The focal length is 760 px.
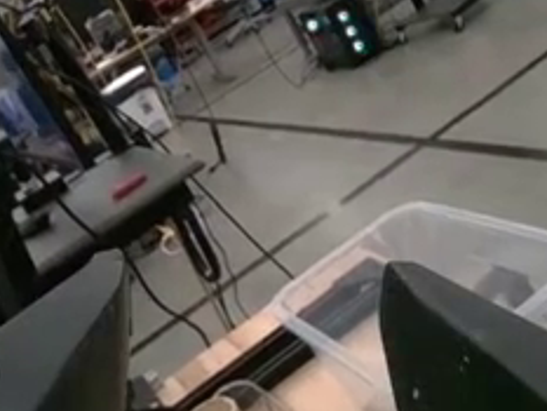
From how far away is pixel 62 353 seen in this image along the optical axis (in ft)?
0.243

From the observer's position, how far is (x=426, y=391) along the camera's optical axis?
9.5 centimetres

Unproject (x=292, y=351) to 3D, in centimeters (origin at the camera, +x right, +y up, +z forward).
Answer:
(1.9, -17.2, 92.9)

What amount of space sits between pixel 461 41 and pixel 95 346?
4.809 meters

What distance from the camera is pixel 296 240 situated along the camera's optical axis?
3.376 m

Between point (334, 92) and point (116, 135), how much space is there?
10.938 feet

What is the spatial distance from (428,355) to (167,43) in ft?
17.183

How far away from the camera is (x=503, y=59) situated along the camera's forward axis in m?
4.047

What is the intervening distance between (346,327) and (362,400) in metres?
0.135

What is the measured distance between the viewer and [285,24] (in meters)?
5.566

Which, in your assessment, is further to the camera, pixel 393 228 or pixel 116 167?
pixel 116 167

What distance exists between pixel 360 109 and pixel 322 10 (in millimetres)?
1027

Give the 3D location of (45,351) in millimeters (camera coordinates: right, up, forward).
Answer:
(-23, -14, 74)

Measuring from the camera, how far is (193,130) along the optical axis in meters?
5.629

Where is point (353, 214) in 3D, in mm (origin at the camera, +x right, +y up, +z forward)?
(332, -36, 3360)

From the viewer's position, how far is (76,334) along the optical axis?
7.9 centimetres

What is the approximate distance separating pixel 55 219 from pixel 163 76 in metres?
3.923

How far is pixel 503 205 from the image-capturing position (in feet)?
9.436

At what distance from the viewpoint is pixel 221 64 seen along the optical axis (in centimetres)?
546.7
